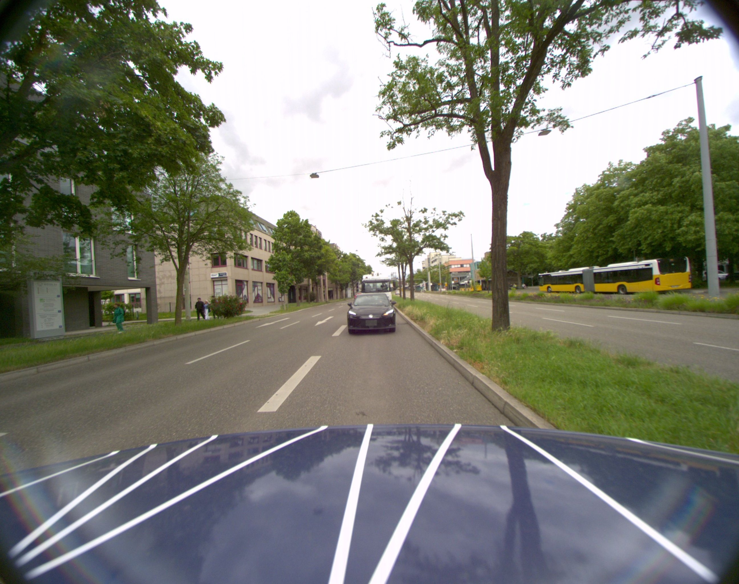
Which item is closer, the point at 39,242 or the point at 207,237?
the point at 207,237

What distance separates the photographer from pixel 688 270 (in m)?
21.5

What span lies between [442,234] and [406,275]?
34.4ft

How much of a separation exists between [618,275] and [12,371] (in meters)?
41.9

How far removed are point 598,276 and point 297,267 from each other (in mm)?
33165

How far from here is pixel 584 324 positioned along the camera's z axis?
37.5ft

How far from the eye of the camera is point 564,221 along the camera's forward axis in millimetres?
38910

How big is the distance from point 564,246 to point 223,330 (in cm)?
4560

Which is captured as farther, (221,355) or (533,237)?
(533,237)

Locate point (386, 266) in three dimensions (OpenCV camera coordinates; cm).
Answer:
(231, -408, 3774)

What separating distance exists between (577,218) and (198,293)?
51826 mm

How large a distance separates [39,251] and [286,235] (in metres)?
18.9

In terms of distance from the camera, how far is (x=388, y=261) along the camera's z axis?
3418 cm

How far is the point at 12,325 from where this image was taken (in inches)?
555

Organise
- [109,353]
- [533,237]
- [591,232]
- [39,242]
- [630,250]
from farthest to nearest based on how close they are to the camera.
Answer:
[533,237] > [591,232] > [630,250] > [39,242] > [109,353]

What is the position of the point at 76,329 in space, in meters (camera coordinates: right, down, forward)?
(-19.13, 2.26, 16.86)

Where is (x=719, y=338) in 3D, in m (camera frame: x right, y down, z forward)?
(10.49, 1.31, 7.82)

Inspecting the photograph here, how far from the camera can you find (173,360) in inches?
281

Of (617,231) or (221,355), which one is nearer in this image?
(221,355)

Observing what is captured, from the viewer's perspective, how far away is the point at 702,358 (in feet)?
18.9

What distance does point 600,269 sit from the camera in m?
30.1

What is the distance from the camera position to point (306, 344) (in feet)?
29.1

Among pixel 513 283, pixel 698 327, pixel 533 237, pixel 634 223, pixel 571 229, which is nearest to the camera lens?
pixel 698 327
